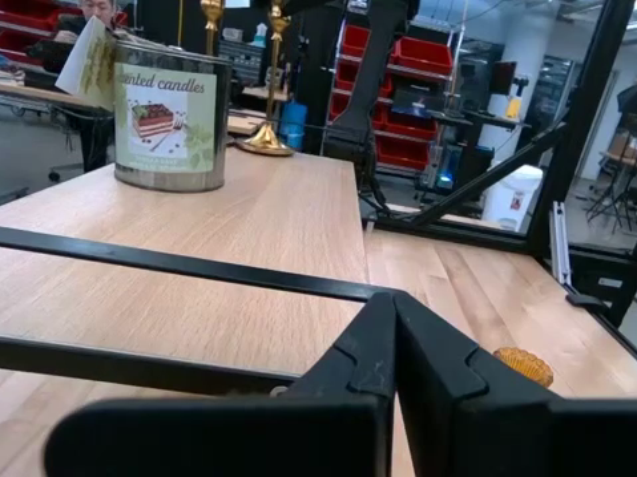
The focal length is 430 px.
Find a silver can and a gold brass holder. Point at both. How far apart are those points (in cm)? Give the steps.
Silver can: pixel (172, 83), depth ≈ 27.2 cm
Gold brass holder: pixel (263, 144), depth ≈ 47.6 cm
Difference across the image ≈ 1.7 cm
Depth difference = 47.6 - 27.2 = 20.4 cm
Straight-line distance = √(difference across the image² + depth difference²) = √(1.7² + 20.4²) = 20.5 cm
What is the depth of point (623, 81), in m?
4.628
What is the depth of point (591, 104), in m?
0.693
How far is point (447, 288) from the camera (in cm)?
59.2
